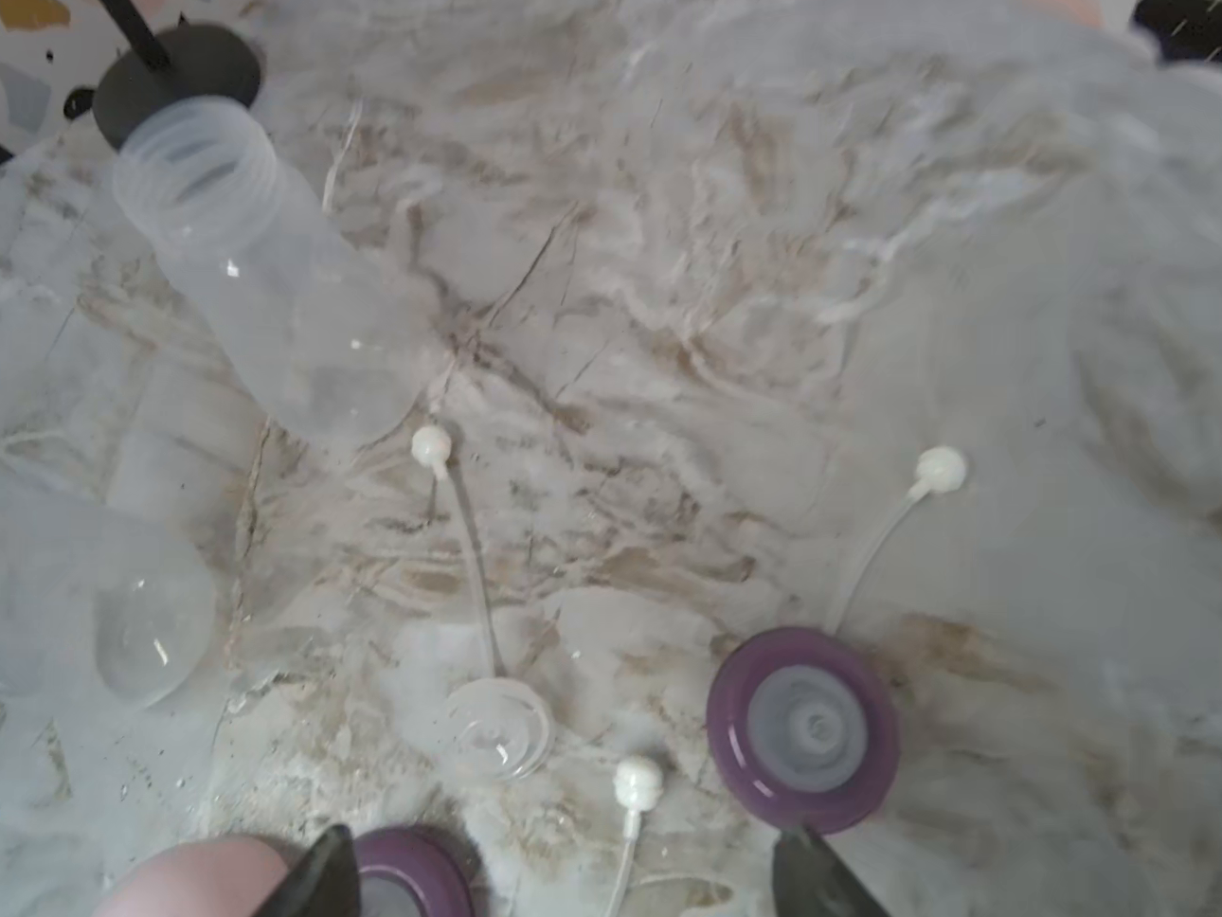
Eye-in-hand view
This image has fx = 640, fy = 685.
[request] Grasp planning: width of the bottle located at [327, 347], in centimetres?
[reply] ~5.8 cm.
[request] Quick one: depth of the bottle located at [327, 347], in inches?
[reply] ~10.4 in.
